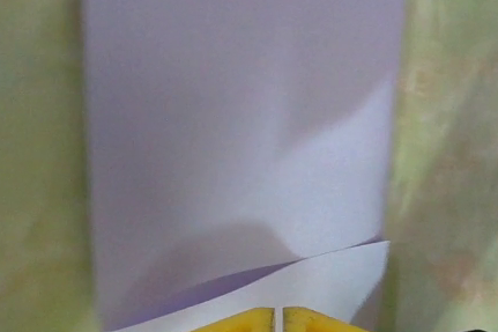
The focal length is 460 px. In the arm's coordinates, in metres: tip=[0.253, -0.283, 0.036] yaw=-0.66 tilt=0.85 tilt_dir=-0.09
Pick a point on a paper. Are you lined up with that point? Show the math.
Paper: at (239, 79)
Spot straight below the gripper: (212, 271)
Offset right in the image ≈ 0.007 m
Offset up in the image ≈ 0.048 m
Image right, in the arm's axes = (cos(yaw), sin(yaw)) = (cos(-0.66), sin(-0.66)) = (0.790, -0.613)
Image up, in the arm's axes = (-sin(yaw), cos(yaw)) = (0.613, 0.790)
Move = offset right × image right + offset up × image up = 0.007 × (0.790, -0.613) + 0.048 × (0.613, 0.790) = (0.035, 0.034) m
Goal = tip + move = (0.253, -0.283) + (0.035, 0.034) = (0.288, -0.249) m
Distance to move = √(0.035² + 0.034²) = 0.049 m
Lined up (within 0.02 m)? 0.049 ≥ 0.02, so no
